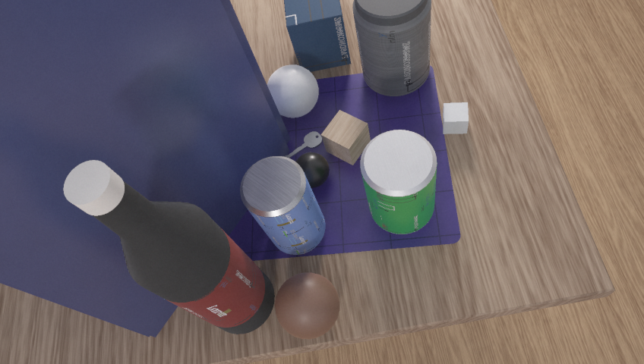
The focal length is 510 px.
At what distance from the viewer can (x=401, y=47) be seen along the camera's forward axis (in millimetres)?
567

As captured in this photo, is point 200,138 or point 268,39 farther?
point 268,39

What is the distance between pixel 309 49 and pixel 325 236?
0.25 meters

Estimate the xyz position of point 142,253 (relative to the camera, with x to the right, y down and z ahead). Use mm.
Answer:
(-128, 51, 362)

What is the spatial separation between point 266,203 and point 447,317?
22.3cm

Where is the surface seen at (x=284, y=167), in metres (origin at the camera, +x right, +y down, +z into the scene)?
(-0.037, -0.014, 0.494)

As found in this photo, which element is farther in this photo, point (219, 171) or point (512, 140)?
point (512, 140)

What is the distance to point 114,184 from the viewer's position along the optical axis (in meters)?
0.31

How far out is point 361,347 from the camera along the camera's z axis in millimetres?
1342

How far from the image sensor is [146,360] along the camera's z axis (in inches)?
21.98

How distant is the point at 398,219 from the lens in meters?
0.53

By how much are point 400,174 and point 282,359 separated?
3.357ft

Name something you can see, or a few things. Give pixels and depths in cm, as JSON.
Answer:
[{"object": "ball", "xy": [314, 168], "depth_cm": 58.3}, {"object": "key", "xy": [308, 142], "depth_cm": 64.3}, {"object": "can", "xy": [283, 204], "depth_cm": 47.7}, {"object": "block", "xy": [455, 117], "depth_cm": 59.5}]

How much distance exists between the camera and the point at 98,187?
0.30 metres

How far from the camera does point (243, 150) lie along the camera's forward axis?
1.814 ft

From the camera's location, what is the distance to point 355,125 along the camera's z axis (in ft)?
1.96

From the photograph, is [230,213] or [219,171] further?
[230,213]

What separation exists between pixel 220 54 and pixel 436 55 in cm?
33.3
